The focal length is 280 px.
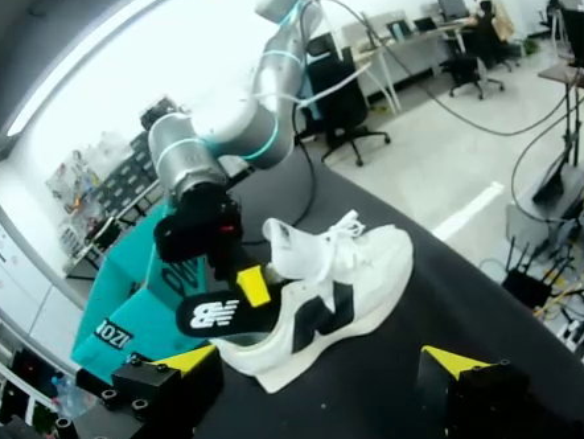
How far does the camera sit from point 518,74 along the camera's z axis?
2.355 meters

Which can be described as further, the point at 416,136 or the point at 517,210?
the point at 416,136

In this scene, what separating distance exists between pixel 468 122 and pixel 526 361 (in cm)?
247.4

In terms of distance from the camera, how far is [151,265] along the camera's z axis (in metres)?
0.433

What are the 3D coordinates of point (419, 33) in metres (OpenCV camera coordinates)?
(1.435, -2.287, 2.554)

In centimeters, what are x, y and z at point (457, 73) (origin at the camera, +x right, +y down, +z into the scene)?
(178.9, -170.4, 242.0)

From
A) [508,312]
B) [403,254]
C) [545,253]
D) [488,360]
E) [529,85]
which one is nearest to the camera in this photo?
[488,360]

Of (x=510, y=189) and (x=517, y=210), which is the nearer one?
(x=517, y=210)

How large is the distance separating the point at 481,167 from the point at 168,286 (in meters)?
1.893

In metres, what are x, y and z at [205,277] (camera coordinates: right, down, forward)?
(-0.202, 0.129, 0.616)

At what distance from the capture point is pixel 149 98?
2.609 m

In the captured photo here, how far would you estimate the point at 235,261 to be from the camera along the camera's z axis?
0.323 meters

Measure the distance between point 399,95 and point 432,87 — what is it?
464 mm

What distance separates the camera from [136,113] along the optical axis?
2620mm

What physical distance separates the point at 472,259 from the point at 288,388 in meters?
1.160

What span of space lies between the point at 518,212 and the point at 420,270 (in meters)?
0.764

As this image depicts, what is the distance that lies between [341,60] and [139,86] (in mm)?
2183

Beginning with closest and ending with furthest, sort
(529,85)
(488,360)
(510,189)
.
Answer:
1. (488,360)
2. (510,189)
3. (529,85)

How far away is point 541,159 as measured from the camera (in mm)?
1284

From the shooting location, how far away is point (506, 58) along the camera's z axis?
2.603 m

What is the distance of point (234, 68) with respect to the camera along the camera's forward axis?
108.67 inches

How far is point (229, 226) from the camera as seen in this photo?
339 mm

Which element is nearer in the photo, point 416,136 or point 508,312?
point 508,312
